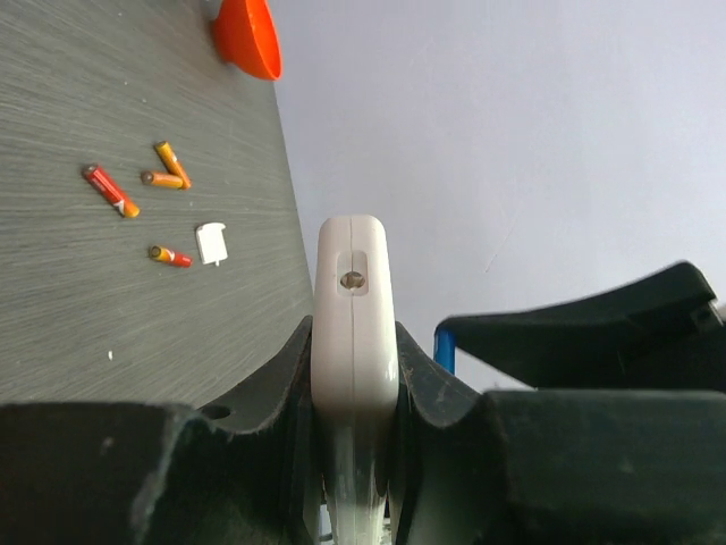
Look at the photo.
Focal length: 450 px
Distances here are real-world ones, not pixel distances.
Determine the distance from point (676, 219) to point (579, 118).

23.7 cm.

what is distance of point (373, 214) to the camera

78.9 cm.

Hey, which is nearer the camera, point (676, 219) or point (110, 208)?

Point (110, 208).

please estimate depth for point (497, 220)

77.3 cm.

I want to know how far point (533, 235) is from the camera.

77.0 cm.

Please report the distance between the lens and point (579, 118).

74.6 cm.

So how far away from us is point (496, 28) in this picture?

74.7 cm.

